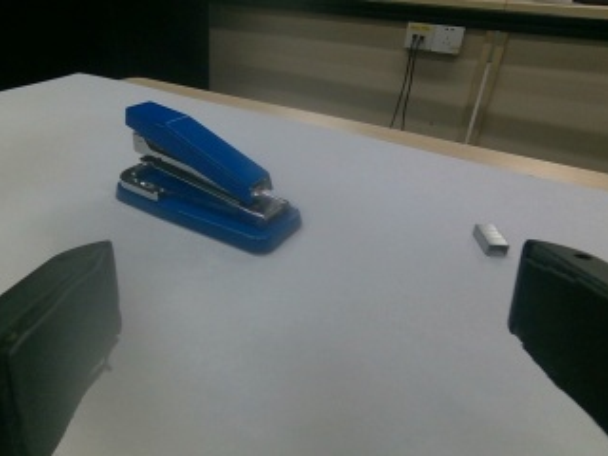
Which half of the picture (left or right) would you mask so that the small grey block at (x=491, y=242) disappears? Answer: right
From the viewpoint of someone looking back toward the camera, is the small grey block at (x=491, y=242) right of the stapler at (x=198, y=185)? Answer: no
